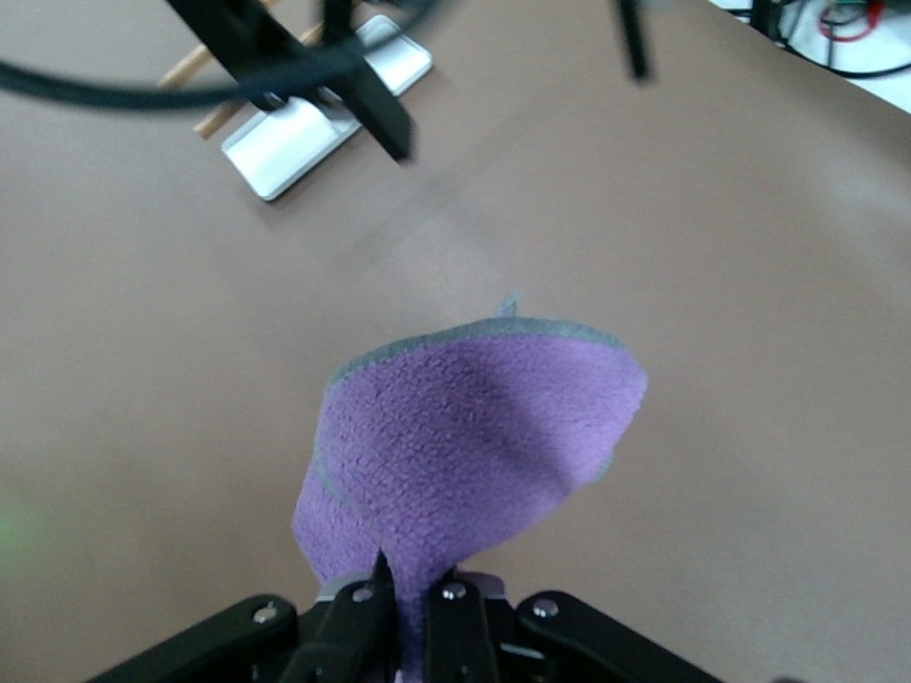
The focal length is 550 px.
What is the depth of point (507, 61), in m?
0.577
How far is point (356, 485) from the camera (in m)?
0.132
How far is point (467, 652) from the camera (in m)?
0.090
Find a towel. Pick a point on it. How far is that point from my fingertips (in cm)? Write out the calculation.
Where the fingertips would meet: pixel (422, 544), depth ≈ 16.4 cm
Towel: pixel (460, 433), depth ≈ 13.1 cm
Ahead = object depth - fingertip depth = 13.1 - 16.4 = -3.3 cm
Right of the fingertips ≈ 1.1 cm
Down from the fingertips ≈ -3.9 cm
Distance = √(ahead² + right² + down²) = √((-3.3)² + 1.1² + (-3.9)²) = 5.2 cm
